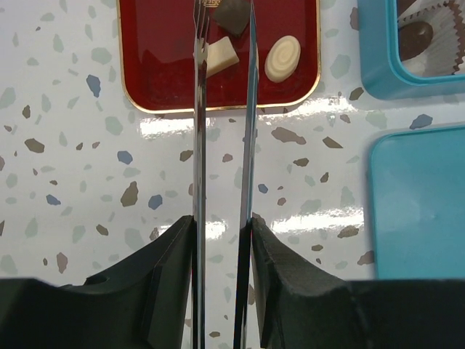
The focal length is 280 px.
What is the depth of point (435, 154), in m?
0.24
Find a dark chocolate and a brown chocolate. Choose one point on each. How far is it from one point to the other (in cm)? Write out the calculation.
Dark chocolate: pixel (231, 14), depth ≈ 22.9 cm
Brown chocolate: pixel (415, 35), depth ≈ 22.0 cm
Difference across the image ≈ 14.7 cm
Depth difference = 22.9 - 22.0 = 0.9 cm
Total distance = √(difference across the image² + depth difference²) = √(14.7² + 0.9²) = 14.7 cm
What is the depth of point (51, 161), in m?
0.27
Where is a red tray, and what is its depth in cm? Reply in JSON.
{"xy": [157, 27], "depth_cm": 25.4}
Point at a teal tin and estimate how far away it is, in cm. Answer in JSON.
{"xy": [386, 80], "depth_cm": 20.7}
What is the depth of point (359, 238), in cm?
25.5
